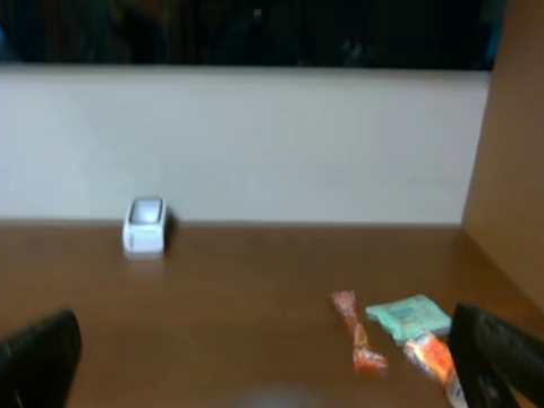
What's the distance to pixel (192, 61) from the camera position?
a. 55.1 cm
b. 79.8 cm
b
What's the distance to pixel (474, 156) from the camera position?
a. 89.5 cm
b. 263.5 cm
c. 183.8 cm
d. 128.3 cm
a
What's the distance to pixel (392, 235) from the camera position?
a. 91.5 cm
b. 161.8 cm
a
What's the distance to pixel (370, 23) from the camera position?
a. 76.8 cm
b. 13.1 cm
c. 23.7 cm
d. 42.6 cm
a
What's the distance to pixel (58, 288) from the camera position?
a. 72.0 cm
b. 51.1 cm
a
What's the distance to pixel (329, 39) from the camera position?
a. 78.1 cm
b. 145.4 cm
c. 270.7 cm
a
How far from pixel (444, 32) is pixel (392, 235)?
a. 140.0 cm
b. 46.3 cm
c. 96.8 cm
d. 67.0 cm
b
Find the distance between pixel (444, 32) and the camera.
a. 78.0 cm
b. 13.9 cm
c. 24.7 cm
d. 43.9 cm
a
